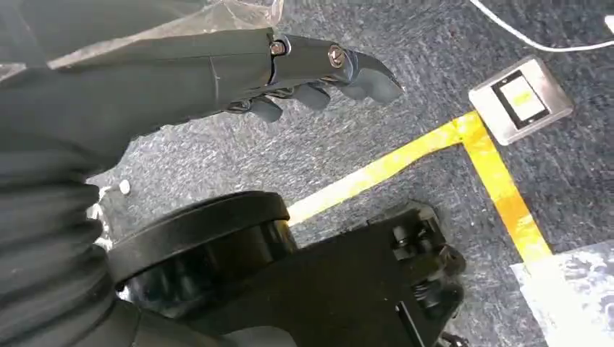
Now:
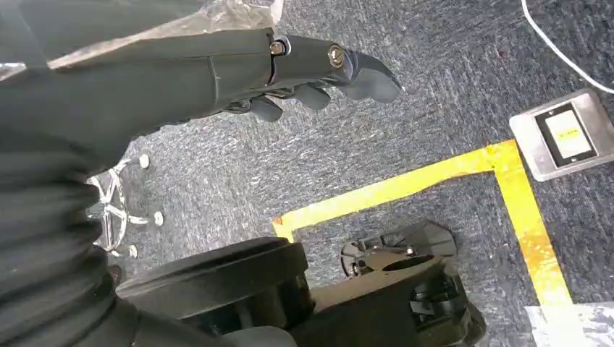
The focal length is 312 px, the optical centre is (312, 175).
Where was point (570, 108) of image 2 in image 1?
[520, 74]
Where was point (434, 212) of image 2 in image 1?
[414, 190]
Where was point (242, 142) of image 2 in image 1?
[221, 153]
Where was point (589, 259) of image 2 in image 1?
[560, 210]
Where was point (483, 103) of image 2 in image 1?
[443, 81]
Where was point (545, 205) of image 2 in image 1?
[513, 167]
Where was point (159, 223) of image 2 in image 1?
hidden
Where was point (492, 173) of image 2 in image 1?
[461, 144]
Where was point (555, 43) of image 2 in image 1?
[499, 16]
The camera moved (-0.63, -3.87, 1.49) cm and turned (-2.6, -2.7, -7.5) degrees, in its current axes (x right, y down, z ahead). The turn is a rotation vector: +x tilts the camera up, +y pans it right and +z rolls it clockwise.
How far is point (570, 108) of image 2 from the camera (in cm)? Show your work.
Match in image 1: (520, 74)
Lens distortion: small
Without the rotation = (520, 74) rotated by (2.6, 2.7, 7.5) degrees = (558, 85)
Disparity in y = 85 - 108 = -23 px
Pixels from centre = 85 - 175 = -90 px
Depth = (focal length * move down - pixels from centre * move ahead) / disparity = (312 * (-3.87) - (-90) * 1.49) / (-23) = (-1207.44 - (-134.1)) / (-23) = -1073.34 / (-23) = 46.7 cm
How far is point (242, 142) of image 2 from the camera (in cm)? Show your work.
Match in image 1: (221, 153)
Lens distortion: small
Without the rotation = (221, 153) rotated by (2.6, 2.7, 7.5) degrees = (241, 128)
Disparity in y = 128 - 142 = -14 px
Pixels from centre = 128 - 175 = -47 px
Depth = (focal length * move down - pixels from centre * move ahead) / disparity = (312 * (-3.87) - (-47) * 1.49) / (-14) = (-1207.44 - (-70.03)) / (-14) = -1137.41 / (-14) = 81.2 cm
